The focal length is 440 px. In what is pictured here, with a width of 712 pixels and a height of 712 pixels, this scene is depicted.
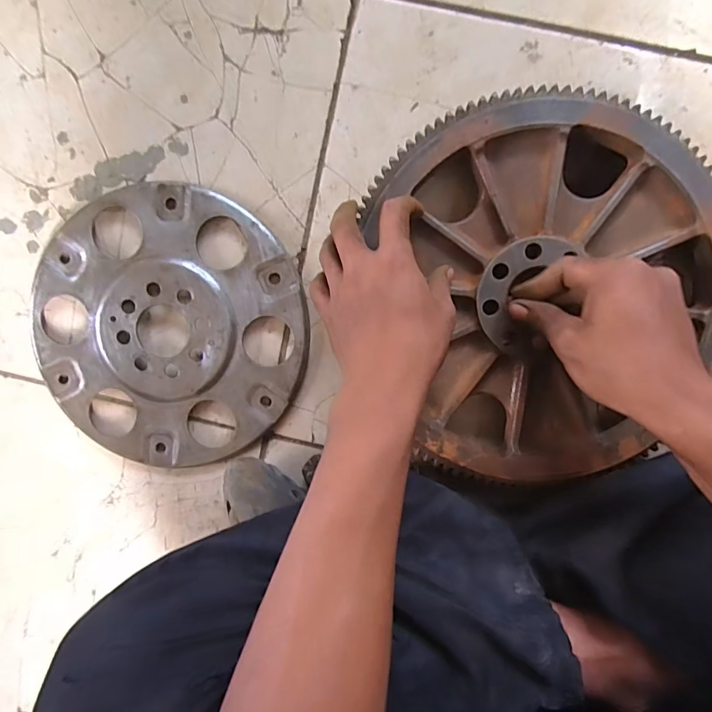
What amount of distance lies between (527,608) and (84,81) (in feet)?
1.89

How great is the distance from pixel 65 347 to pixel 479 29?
0.47m

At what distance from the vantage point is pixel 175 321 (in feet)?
1.39

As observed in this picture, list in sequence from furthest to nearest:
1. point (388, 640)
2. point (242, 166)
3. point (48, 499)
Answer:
point (48, 499) → point (242, 166) → point (388, 640)

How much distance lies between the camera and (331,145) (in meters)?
0.40

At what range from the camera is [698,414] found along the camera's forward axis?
0.812 feet

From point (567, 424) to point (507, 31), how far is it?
33.7 cm

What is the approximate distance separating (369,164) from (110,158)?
0.24 m

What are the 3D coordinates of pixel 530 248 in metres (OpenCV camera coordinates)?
(0.140, -0.086, 0.357)

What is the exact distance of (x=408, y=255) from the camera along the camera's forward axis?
299 millimetres

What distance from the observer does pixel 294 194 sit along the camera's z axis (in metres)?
0.41

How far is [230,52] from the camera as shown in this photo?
38.8cm

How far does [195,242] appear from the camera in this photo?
406 mm

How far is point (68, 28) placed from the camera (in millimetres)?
392

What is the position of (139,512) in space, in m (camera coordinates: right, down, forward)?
(-0.224, 0.162, 0.460)

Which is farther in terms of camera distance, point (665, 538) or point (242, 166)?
point (242, 166)

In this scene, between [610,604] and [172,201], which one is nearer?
[610,604]

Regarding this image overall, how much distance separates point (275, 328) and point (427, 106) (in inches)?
9.40

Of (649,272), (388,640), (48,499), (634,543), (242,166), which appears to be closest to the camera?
(388,640)

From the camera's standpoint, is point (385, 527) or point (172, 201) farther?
point (172, 201)

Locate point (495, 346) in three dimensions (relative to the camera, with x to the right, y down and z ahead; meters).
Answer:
(0.116, -0.008, 0.368)

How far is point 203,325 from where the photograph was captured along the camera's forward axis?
415 mm

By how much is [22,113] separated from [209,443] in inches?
13.61
